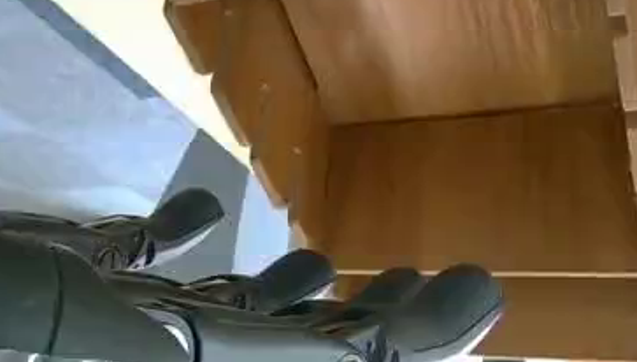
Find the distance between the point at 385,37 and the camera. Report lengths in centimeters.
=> It's roughly 22.5 cm from the lens.
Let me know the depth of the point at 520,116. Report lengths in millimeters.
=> Its depth is about 234 mm.
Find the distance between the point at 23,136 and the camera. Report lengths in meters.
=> The depth is 2.446 m.
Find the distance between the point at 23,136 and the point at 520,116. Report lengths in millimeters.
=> ~2440 mm
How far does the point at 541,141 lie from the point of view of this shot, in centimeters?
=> Close to 22.8 cm.
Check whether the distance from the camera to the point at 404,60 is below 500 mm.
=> Yes.
